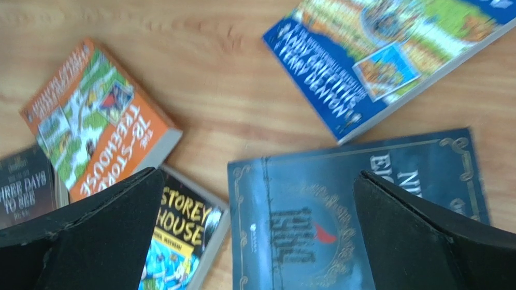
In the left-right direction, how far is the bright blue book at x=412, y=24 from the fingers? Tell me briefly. 13 centimetres right.
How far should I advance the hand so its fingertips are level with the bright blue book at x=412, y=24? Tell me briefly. Still 16 centimetres.
